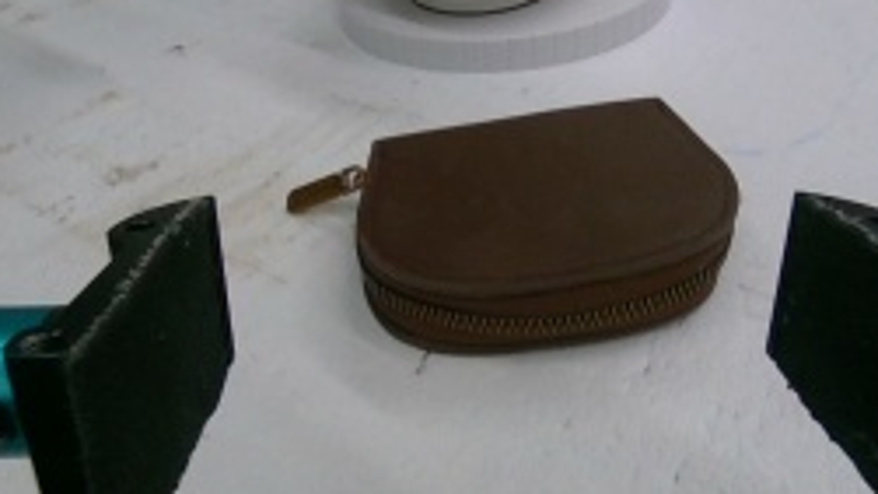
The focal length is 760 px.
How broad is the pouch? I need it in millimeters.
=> 103
